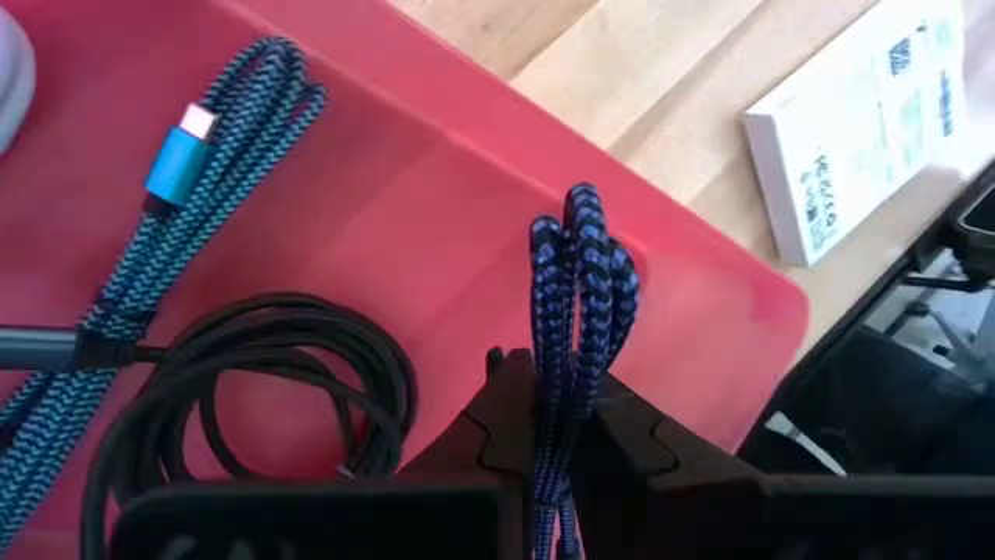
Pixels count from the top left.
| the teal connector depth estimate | 120 mm. |
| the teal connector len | 24 mm. |
